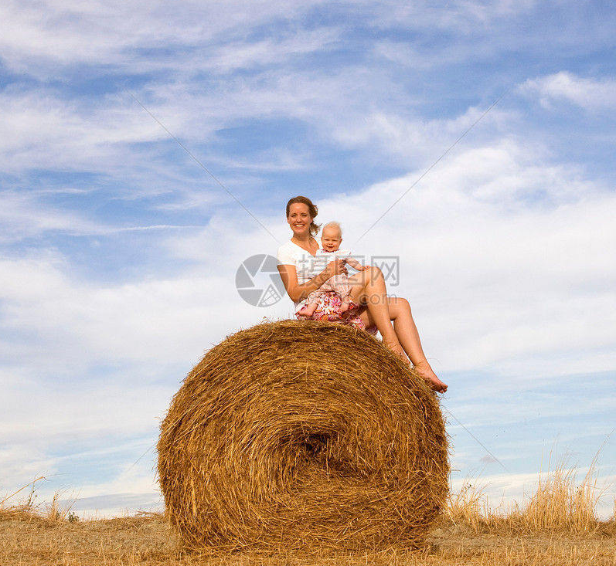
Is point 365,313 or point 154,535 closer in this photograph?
point 365,313

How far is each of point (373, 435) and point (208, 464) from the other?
4.04ft

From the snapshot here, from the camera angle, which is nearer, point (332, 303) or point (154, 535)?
point (332, 303)

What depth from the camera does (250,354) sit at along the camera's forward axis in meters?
5.16

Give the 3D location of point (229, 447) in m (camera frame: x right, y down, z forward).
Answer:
(-0.57, 1.21, 5.09)

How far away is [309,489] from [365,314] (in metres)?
1.41

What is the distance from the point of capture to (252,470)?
16.6ft

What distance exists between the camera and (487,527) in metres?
7.38

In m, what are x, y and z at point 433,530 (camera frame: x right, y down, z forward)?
(0.93, 1.85, 5.15)

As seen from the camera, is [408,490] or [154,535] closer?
[408,490]

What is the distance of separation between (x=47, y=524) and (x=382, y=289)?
490 centimetres

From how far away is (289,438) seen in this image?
513 centimetres

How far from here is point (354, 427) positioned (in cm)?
501

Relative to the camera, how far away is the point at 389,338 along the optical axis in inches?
208

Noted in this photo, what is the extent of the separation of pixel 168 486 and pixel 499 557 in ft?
7.96

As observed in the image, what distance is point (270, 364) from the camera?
5.11m

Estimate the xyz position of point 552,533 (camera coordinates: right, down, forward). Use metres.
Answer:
(2.43, 2.50, 6.86)

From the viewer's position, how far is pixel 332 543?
4908 millimetres

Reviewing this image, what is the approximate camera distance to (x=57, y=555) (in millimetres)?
5662

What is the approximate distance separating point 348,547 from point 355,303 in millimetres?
1784

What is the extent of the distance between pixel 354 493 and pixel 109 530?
3617 mm
